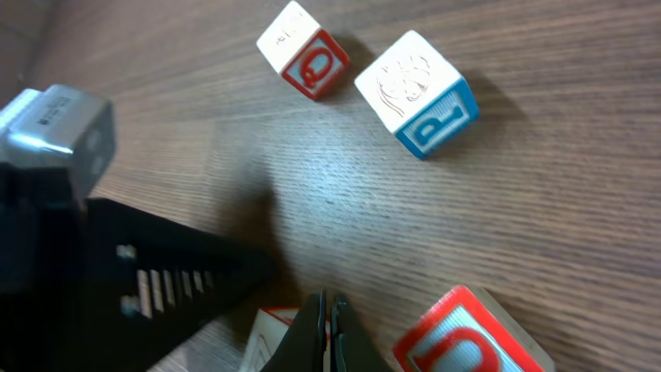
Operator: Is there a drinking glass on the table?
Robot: No, there is no drinking glass in view.
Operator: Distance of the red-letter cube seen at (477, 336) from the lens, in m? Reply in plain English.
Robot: The distance from the camera to the red-letter cube seen at (477, 336) is 0.087 m.
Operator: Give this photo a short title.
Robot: Letter blocks on a wooden table
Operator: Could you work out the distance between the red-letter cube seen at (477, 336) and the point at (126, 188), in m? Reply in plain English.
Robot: Straight-line distance, the red-letter cube seen at (477, 336) to the point at (126, 188): 0.280 m.
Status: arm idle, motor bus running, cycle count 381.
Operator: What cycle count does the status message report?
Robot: The status message reports a cycle count of 381.
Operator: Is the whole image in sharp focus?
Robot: No, the dark gripper part on the left is blurry while much of the tabletop is clearer.
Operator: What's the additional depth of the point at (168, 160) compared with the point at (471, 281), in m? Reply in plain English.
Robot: The point at (168, 160) is more remote from the camera than the point at (471, 281) by 0.131 m.
